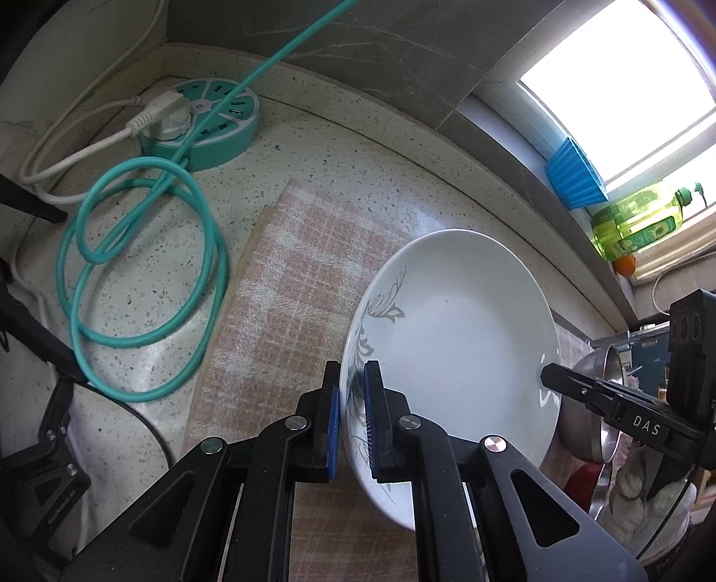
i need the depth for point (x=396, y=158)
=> 28.6 cm
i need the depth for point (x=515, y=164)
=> 26.5 cm
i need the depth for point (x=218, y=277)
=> 16.9 cm
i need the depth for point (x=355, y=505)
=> 13.5 cm
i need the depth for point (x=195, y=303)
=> 15.6 cm
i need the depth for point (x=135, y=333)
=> 13.9 cm
